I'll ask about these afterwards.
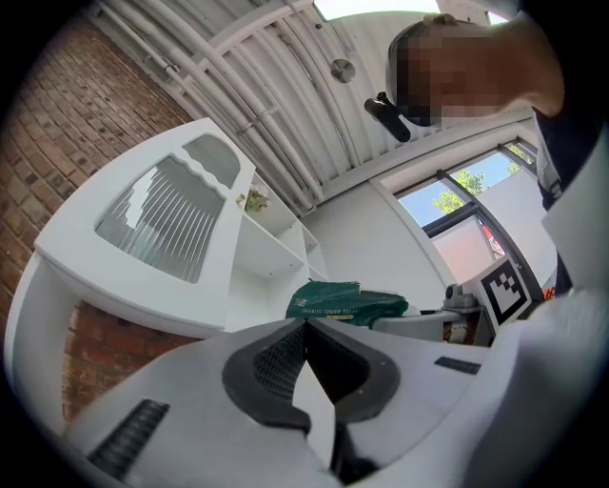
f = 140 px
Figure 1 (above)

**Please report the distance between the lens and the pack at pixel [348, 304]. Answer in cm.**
16.4cm

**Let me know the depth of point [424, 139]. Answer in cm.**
146.3cm

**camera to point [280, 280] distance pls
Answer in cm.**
74.3cm

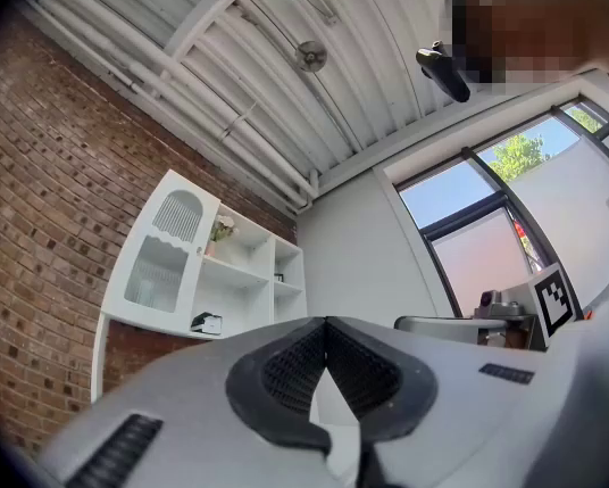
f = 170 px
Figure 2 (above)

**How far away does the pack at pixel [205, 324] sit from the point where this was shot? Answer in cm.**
64.0cm

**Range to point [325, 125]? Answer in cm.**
158.6cm

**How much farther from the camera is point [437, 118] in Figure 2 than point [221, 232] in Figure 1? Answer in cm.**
95.5cm

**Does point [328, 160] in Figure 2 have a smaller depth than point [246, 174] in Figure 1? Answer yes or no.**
no

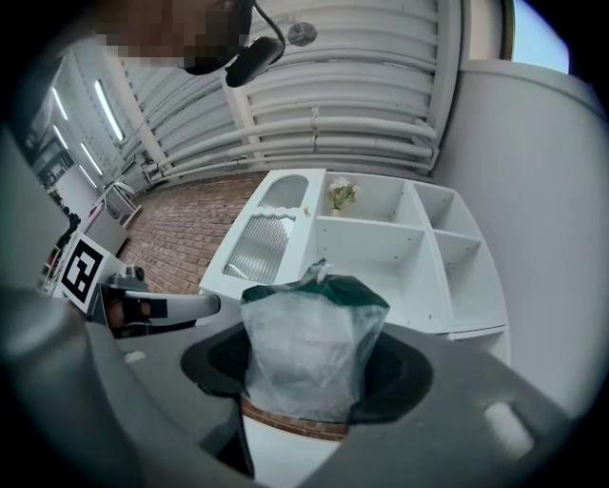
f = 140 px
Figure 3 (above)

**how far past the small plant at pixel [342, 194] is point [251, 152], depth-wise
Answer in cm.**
70.1cm

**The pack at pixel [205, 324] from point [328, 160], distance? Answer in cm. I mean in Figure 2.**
202.3cm

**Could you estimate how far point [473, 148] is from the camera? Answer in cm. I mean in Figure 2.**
129.0cm

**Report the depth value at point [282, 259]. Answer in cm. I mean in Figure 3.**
40.8cm

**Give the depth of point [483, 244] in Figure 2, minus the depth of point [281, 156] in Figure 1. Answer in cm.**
-63.2cm

